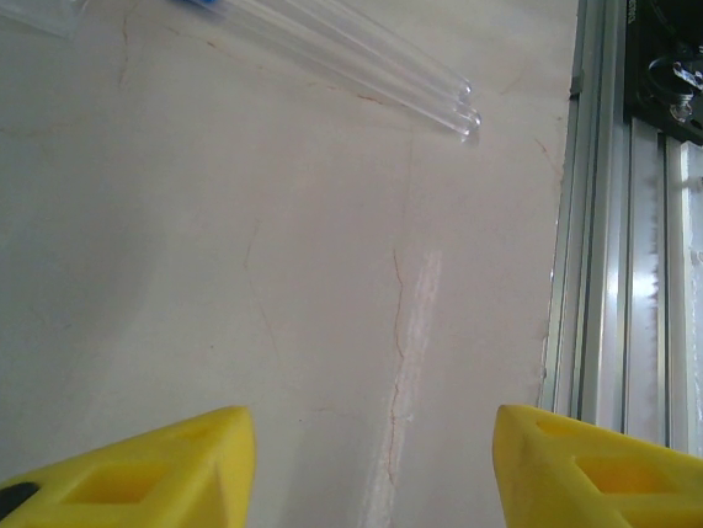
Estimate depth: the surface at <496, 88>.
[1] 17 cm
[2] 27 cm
2

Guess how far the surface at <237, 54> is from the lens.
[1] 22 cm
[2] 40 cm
1

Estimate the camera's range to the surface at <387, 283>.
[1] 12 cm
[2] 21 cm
2

